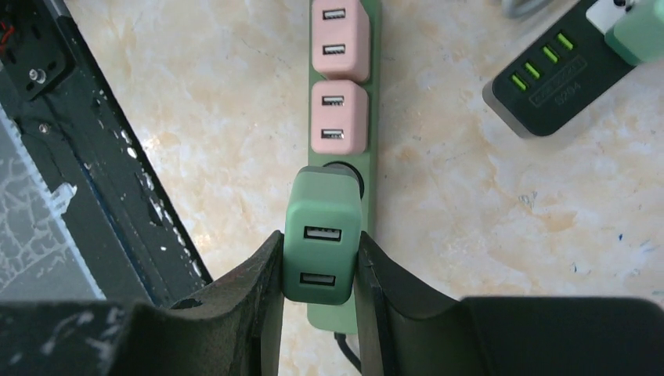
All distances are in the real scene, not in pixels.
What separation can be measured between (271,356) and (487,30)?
0.24 metres

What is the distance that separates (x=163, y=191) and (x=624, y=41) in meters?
0.35

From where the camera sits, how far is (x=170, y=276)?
0.32 meters

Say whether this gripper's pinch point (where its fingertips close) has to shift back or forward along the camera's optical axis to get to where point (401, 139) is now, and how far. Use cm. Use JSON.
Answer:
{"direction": "forward", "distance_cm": 10.3}

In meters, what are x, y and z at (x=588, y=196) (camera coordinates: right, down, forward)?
(0.172, 0.004, 0.225)

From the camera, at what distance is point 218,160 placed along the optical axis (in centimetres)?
29.6

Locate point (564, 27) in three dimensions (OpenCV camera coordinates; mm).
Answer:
(133, -93, 191)

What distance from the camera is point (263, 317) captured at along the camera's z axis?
8.9 centimetres

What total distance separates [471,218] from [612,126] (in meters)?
0.10

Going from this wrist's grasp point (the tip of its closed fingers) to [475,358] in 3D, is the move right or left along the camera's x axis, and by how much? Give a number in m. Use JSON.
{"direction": "right", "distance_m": 0.021}

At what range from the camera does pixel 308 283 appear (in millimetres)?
120

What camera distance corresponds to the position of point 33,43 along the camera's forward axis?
320 mm

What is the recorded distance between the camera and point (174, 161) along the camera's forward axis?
308mm

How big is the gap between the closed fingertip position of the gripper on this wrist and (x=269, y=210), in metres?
0.15

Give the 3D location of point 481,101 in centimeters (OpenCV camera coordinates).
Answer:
(10.4, -6.2, 23.4)

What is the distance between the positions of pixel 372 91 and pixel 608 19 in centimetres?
13.5

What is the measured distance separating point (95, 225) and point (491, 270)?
1.196ft

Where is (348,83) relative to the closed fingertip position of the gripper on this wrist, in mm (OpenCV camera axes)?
(12, -78, 32)

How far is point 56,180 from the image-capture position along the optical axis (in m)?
0.34

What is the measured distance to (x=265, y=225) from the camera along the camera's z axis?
29.3 cm

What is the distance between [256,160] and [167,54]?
12.4 centimetres

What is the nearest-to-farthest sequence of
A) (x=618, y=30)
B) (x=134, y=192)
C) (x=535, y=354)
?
(x=535, y=354) → (x=618, y=30) → (x=134, y=192)

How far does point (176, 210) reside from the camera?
1.032 ft

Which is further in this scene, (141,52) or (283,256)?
(141,52)

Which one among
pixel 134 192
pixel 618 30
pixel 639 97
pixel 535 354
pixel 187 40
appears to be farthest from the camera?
pixel 134 192

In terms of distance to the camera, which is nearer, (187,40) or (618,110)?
(618,110)

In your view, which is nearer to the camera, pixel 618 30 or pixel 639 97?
pixel 618 30
